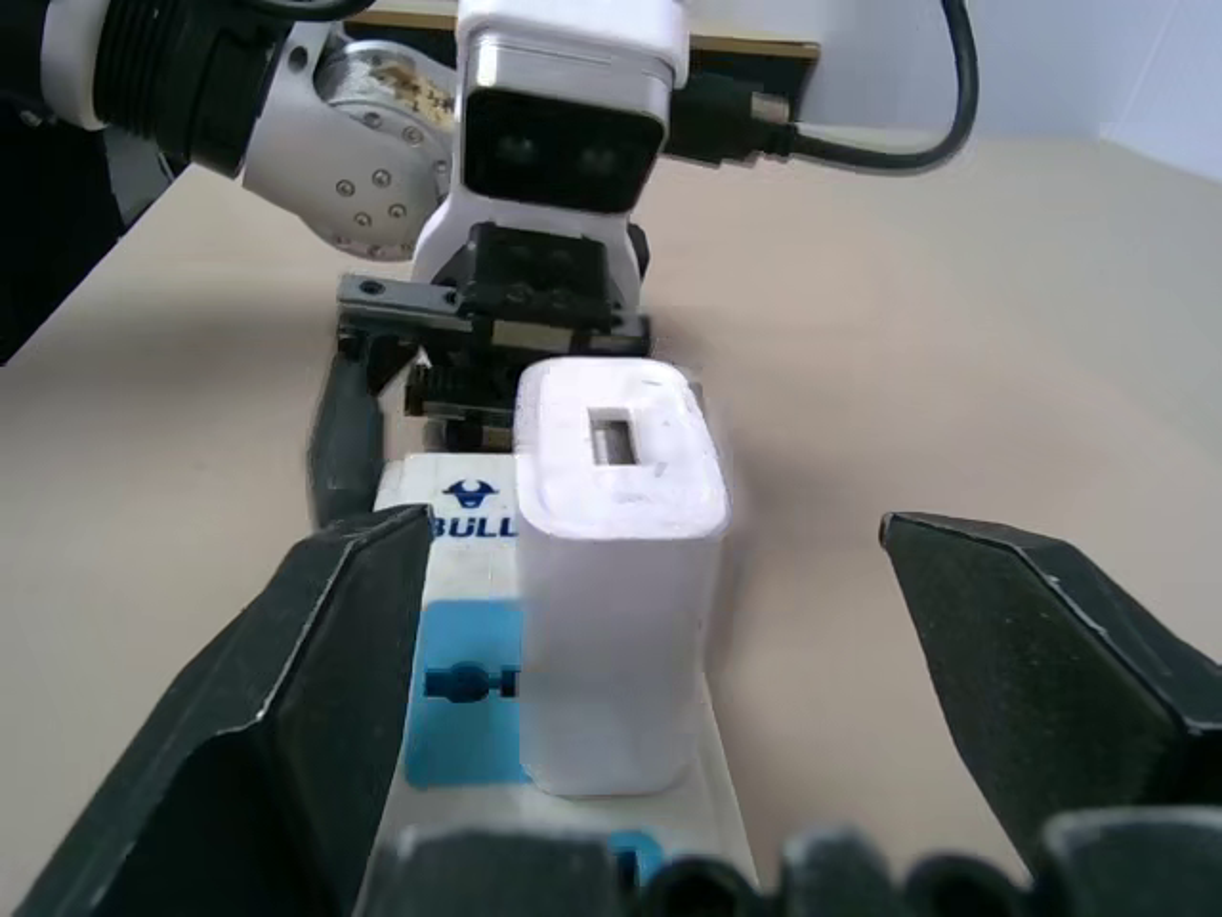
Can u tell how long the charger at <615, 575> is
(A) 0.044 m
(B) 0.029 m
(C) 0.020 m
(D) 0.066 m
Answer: D
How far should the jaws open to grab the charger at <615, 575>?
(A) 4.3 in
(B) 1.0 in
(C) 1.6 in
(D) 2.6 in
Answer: B
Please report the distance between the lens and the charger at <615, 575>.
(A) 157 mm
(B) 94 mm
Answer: B
